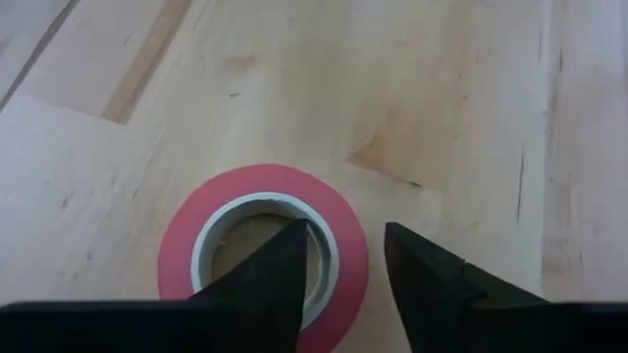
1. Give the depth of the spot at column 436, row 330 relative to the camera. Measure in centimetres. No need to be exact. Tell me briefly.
7 centimetres, roughly.
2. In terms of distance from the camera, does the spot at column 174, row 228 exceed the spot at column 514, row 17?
Nope.
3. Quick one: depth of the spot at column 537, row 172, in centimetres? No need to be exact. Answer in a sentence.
I'd estimate 13 centimetres.
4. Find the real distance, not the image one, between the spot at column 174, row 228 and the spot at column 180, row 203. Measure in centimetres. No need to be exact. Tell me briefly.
Straight line: 1 centimetre.
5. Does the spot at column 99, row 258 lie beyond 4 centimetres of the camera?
Yep.
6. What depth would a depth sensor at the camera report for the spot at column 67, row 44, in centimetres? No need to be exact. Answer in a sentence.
It's about 12 centimetres away.
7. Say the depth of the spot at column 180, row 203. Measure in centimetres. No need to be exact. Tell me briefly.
11 centimetres from the camera.
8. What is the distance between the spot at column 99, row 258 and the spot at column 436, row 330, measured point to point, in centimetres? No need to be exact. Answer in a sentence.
I'd say 10 centimetres.
